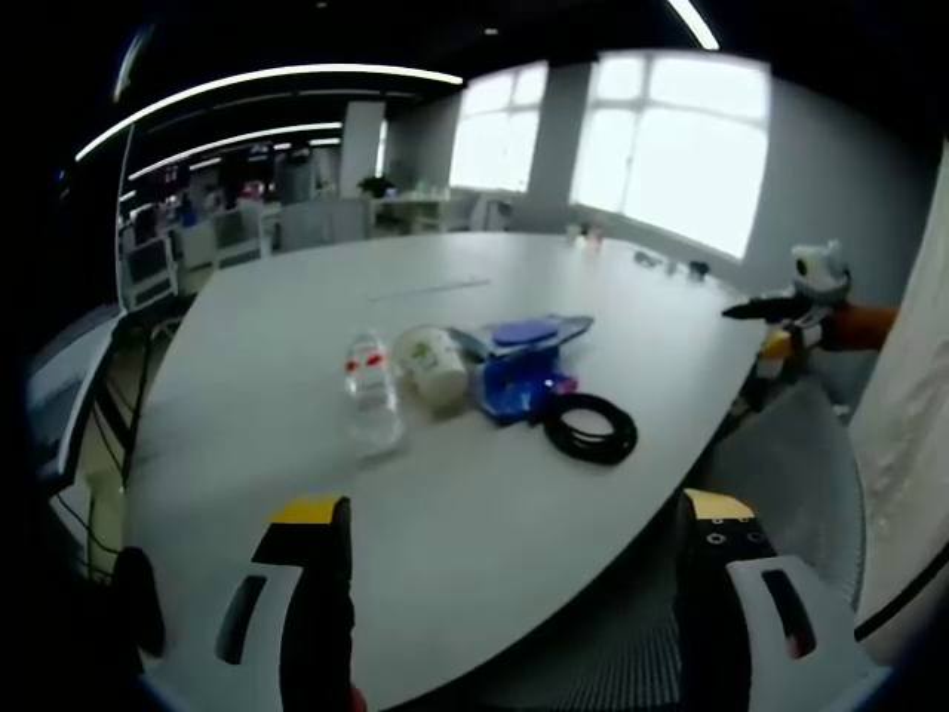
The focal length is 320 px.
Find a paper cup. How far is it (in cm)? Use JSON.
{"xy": [426, 355], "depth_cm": 32.7}
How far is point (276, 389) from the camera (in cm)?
31.8
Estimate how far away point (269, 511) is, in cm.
19.2
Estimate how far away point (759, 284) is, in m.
1.688
